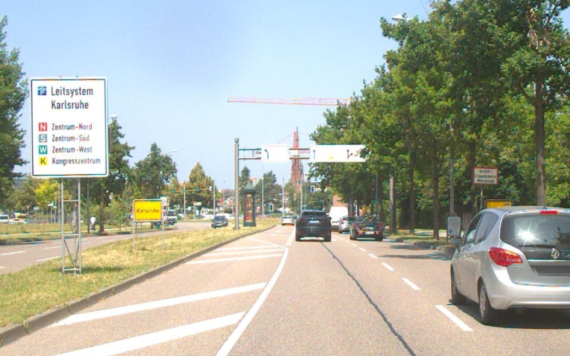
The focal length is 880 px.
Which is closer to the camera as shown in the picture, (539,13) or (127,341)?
(127,341)

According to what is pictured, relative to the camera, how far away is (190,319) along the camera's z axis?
12065 millimetres

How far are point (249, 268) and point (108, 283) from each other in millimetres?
7402

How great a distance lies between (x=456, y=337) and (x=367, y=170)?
62.7 metres

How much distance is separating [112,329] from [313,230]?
35212mm

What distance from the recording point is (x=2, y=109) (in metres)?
47.6

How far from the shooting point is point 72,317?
12338 millimetres

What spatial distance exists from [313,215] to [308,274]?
25.4 metres

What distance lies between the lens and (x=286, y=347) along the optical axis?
966cm

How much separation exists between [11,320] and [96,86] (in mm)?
9144

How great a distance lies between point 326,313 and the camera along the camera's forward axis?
12883 millimetres

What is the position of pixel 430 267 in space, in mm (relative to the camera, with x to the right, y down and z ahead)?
(3842, 2264, 23059)

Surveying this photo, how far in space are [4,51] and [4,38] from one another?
1360 mm

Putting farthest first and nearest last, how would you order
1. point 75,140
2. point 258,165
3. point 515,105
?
1. point 258,165
2. point 515,105
3. point 75,140

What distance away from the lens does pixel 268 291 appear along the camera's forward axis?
16.3 m

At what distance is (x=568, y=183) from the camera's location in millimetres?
55351

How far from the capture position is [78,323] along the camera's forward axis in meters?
11.6

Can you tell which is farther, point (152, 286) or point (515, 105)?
point (515, 105)

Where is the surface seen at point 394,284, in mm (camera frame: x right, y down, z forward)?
(2266, 2090, 17983)

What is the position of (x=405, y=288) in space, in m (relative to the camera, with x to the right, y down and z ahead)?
(2.37, 2.06, 17.11)

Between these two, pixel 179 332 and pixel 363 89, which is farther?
pixel 363 89

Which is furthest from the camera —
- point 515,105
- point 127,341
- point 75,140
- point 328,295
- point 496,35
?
point 515,105

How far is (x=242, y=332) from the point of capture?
35.6 ft
